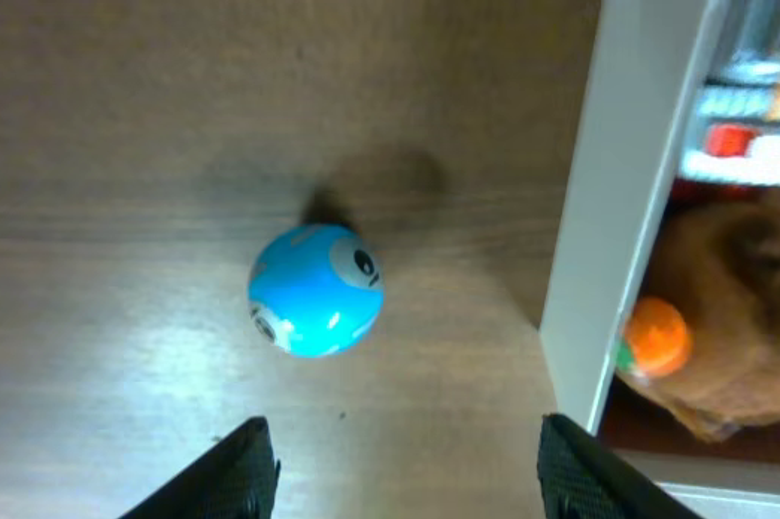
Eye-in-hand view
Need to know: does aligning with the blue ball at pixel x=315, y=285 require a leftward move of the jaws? yep
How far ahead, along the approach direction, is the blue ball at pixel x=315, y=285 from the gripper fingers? approx. 4.0 in
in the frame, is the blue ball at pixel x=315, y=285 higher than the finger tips yep
